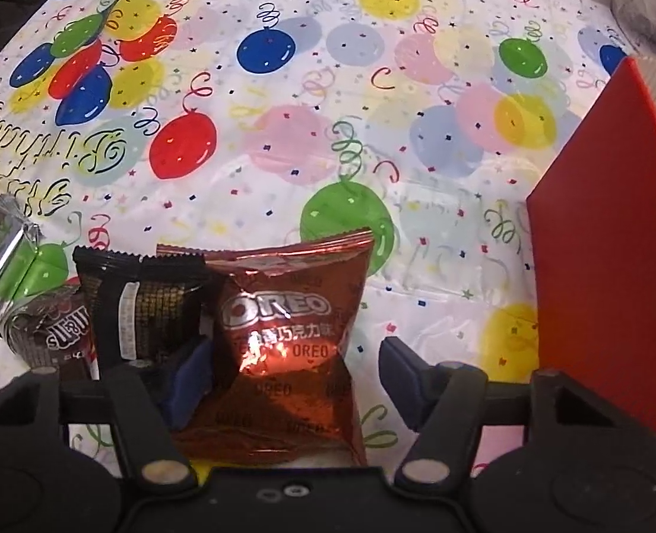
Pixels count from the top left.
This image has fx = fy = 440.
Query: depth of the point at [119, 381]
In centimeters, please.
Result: 8.0 centimeters
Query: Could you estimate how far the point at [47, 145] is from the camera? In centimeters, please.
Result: 22.1 centimeters
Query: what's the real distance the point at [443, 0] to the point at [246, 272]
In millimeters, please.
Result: 270 millimeters
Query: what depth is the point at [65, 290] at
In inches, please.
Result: 6.6 inches
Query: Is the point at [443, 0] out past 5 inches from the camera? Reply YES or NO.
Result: YES
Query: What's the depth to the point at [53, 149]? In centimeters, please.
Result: 22.0 centimeters
